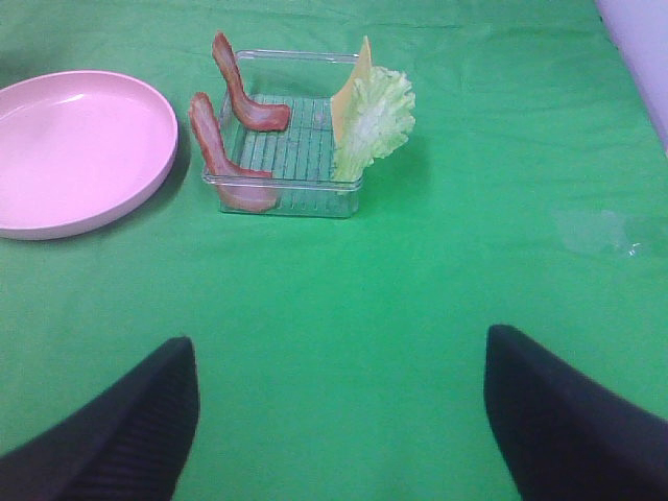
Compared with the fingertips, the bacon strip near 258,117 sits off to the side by 0.067 m left.
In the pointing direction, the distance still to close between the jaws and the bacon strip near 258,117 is 0.440 m.
